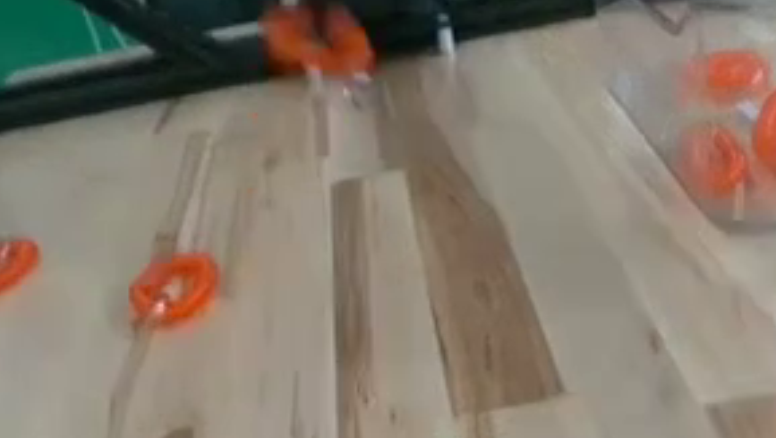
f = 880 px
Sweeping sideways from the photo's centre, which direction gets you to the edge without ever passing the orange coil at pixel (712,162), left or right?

left

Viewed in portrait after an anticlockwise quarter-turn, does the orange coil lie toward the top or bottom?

top

